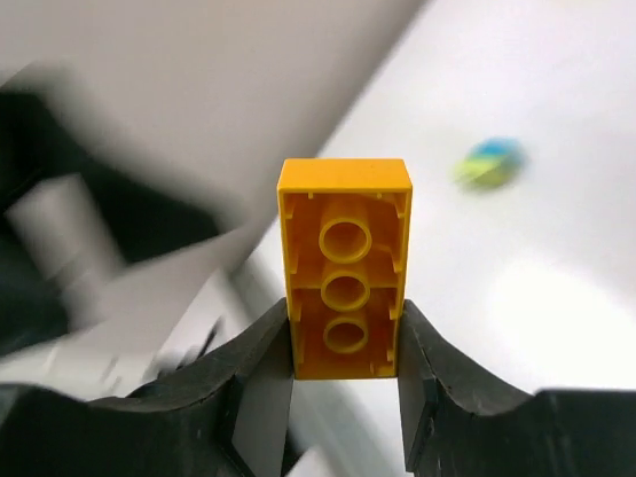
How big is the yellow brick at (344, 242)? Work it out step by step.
True size ≈ 6.4 cm
Edge pixels: (344, 158), (344, 378)
Size in the image = 378 - 158 = 220 px
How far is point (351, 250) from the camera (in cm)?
11.3
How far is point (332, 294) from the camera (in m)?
0.12
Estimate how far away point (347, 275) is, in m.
0.12
